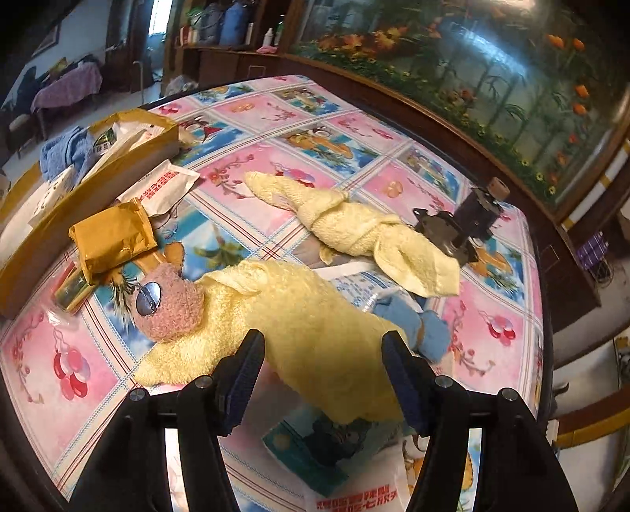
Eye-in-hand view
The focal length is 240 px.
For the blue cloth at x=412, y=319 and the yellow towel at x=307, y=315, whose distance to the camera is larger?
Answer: blue cloth
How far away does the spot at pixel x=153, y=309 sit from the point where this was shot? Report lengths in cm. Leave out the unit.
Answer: 12.1
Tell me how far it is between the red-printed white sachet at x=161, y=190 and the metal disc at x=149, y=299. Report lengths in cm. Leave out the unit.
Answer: 13.0
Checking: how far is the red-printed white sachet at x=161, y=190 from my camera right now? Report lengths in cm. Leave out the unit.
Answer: 19.2
